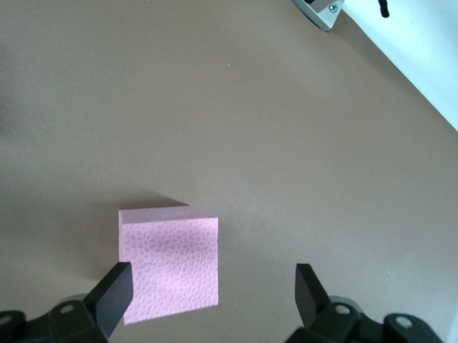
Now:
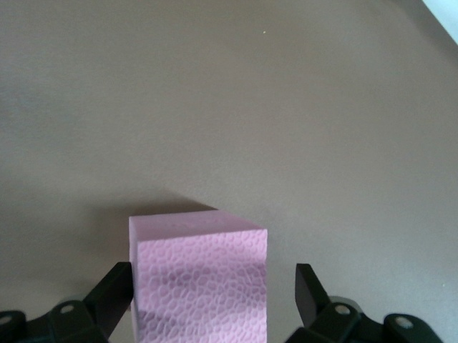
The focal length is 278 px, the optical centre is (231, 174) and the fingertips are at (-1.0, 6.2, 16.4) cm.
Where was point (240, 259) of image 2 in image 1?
[197, 239]
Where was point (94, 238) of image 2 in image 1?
[92, 225]
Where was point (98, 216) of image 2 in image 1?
[95, 209]
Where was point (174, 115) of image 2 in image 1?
[155, 131]
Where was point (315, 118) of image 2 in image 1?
[272, 132]
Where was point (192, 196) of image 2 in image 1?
[169, 195]
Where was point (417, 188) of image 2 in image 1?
[364, 189]
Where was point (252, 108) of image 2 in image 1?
[218, 125]
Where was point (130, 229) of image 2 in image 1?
[119, 218]
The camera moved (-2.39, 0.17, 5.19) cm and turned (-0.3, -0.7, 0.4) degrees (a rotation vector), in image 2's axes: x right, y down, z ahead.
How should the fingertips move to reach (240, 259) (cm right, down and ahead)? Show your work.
Same point in image 1: (197, 239)
Lens distortion: small
Corrected for the turn = (197, 239) rotated by (0.3, 0.7, -0.4) degrees = (201, 238)
Parallax in x = 201 - 240 = -39 px
Pixels from centre = 201 - 231 = -30 px
Depth = (focal length * move right - pixels from centre * move ahead) / parallax = (278 * (-2.39) - (-30) * 5.19) / (-39) = (-664.42 - (-155.7)) / (-39) = -508.72 / (-39) = 13.0 cm
Right of the camera = (x - centre x) * depth / focal length = (240 - 231) * 13.0 / 278 = 0.4 cm
Down from the camera = (y - centre y) * depth / focal length = (259 - 174) * 13.0 / 278 = 4.0 cm
Offset = (right, down, depth) - fingertips = (0.4, 4.0, 13.0) - (-1.0, 6.2, 16.4) = (1.4, -2.2, -3.4) cm
Would the fingertips close on that exact spot? no
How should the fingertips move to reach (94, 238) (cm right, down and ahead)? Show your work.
Same point in image 1: (92, 225)
Lens distortion: small
Corrected for the turn = (92, 225) rotated by (0.3, 0.7, -0.4) degrees = (97, 224)
Parallax in y = 224 - 238 = -14 px
Pixels from centre = 224 - 174 = 50 px
Depth = (focal length * move down - pixels from centre * move ahead) / parallax = (278 * 0.17 - 50 * 5.19) / (-14) = (47.26 - 259.5) / (-14) = -212.24 / (-14) = 15.2 cm
Right of the camera = (x - centre x) * depth / focal length = (94 - 231) * 15.2 / 278 = -7.5 cm
Down from the camera = (y - centre y) * depth / focal length = (238 - 174) * 15.2 / 278 = 3.5 cm
Offset = (right, down, depth) - fingertips = (-7.5, 3.5, 15.2) - (-1.0, 6.2, 16.4) = (-6.5, -2.7, -1.2) cm
Would the fingertips close on that exact spot? no
